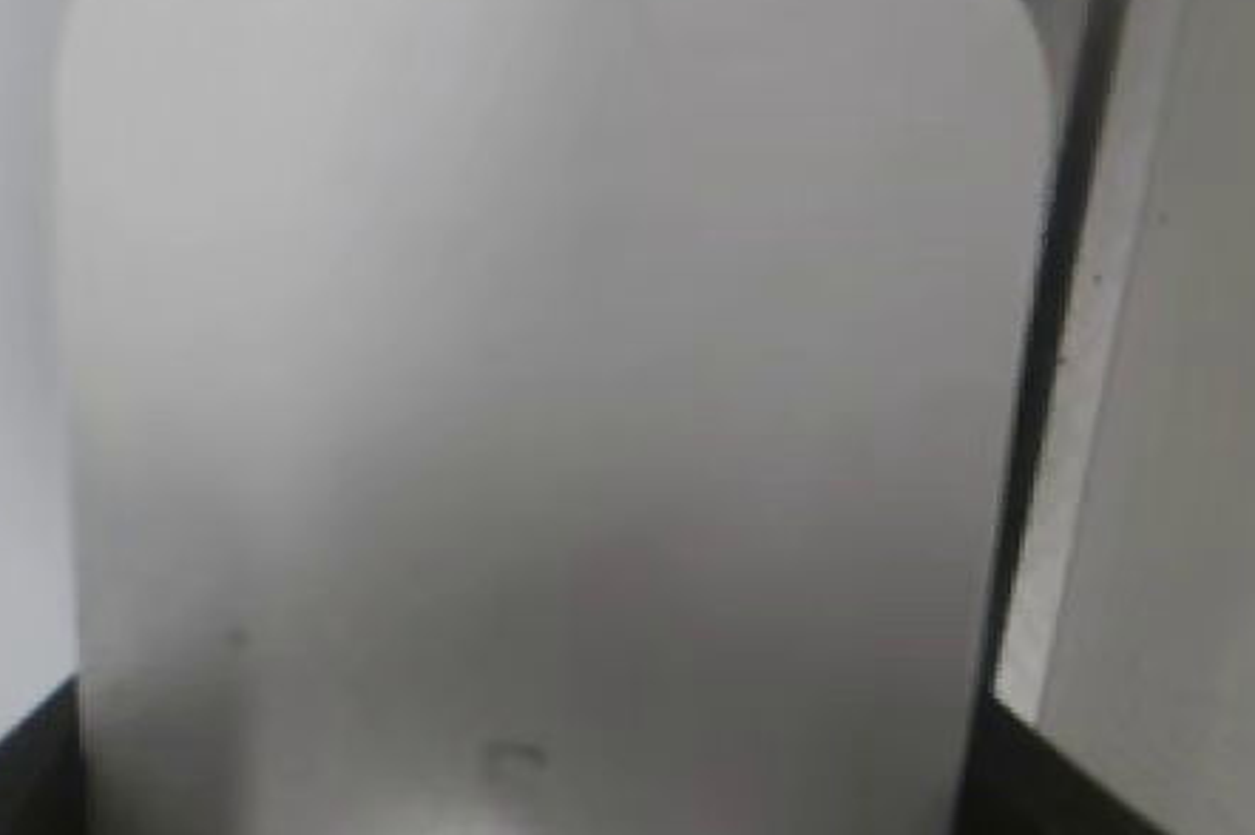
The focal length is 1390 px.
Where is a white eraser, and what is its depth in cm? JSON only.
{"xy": [540, 529], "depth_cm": 8.9}
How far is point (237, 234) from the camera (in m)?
0.09
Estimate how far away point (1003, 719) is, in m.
0.10
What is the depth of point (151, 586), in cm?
9.2
